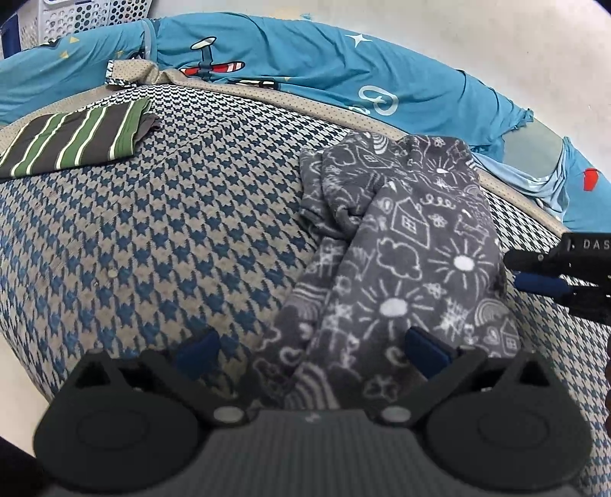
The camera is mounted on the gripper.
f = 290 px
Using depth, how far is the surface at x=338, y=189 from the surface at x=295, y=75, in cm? 38.1 centimetres or so.
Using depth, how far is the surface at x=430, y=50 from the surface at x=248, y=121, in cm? 39.7 centimetres or so.
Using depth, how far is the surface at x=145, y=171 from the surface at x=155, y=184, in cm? 4.0 centimetres or so.
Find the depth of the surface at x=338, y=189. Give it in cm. 21.2 centimetres from the camera.
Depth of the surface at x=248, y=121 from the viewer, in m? About 0.385 metres.
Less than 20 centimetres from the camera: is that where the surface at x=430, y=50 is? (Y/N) N
